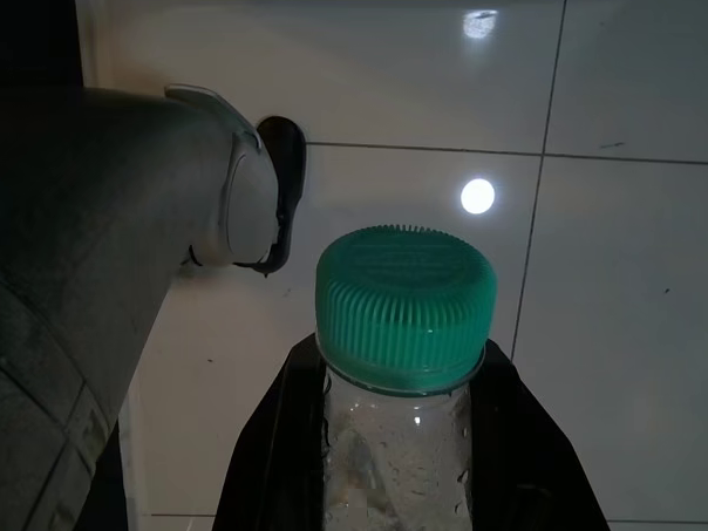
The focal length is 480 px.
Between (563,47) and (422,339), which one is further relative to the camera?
(563,47)

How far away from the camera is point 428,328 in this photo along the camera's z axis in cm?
6.7

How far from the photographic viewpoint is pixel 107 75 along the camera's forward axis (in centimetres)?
56.5

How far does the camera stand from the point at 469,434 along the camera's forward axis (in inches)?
3.10

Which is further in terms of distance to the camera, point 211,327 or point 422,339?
point 211,327

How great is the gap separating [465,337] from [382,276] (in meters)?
0.01

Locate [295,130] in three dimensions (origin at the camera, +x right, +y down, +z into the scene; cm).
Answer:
(-6.9, -16.0, 55.7)

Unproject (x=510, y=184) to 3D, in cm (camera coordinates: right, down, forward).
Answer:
(20.0, -10.4, 60.4)

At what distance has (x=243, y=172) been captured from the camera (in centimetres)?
27.0

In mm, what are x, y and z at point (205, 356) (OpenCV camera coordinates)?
(-205, 126, 652)

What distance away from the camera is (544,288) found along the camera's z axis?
25.17 inches

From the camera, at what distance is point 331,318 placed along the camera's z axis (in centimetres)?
7.2

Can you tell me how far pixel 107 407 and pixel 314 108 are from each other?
20.17 inches

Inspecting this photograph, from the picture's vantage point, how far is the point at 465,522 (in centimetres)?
8.5

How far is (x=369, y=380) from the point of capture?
0.07 m

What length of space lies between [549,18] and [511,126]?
0.422ft

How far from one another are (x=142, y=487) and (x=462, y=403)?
2.564 feet

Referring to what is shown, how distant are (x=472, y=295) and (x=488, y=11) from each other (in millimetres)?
585

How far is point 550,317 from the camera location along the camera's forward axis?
653 millimetres

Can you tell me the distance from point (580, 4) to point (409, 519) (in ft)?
2.14

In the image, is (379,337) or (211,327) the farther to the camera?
(211,327)
